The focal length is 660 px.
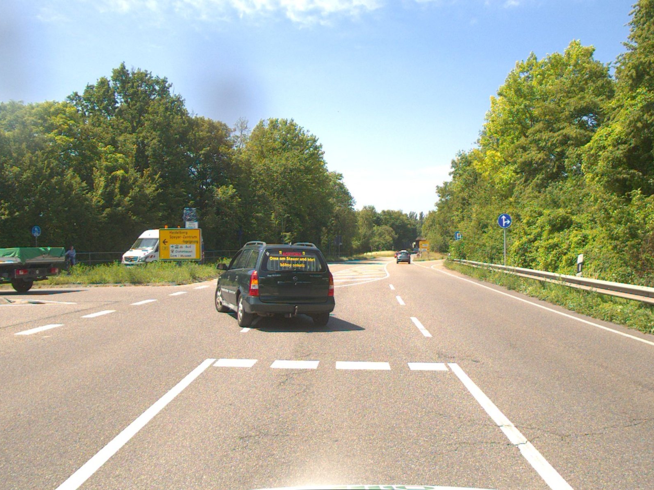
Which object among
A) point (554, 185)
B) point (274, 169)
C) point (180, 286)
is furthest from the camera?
point (274, 169)

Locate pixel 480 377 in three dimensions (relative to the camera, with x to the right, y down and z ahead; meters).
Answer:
(1.78, 1.47, 7.64)

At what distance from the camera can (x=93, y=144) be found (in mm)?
47123

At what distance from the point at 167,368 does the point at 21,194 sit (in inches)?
1415

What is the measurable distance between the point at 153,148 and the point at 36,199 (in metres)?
12.9

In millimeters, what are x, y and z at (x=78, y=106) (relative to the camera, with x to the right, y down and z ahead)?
(-20284, -10812, 54489)

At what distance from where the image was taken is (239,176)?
213 feet

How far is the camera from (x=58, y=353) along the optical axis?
29.3ft

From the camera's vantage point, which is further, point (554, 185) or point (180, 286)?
point (554, 185)

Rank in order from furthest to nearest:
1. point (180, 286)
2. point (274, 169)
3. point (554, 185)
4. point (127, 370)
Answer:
point (274, 169) → point (554, 185) → point (180, 286) → point (127, 370)

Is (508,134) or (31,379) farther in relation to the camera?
(508,134)

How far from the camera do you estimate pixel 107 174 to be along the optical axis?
4585 centimetres

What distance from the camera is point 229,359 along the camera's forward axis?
8.64 meters

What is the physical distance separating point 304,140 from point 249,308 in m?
65.8

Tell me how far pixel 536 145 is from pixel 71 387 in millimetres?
32232

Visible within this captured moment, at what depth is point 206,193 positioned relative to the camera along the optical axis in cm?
5957

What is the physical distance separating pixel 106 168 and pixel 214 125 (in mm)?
17980

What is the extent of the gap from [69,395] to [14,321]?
6.87 meters

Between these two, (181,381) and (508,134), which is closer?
(181,381)

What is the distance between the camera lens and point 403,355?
30.0ft

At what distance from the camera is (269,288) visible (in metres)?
11.3

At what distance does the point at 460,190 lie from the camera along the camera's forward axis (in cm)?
6305

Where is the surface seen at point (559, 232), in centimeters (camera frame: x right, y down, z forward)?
(959, -49, 2690)
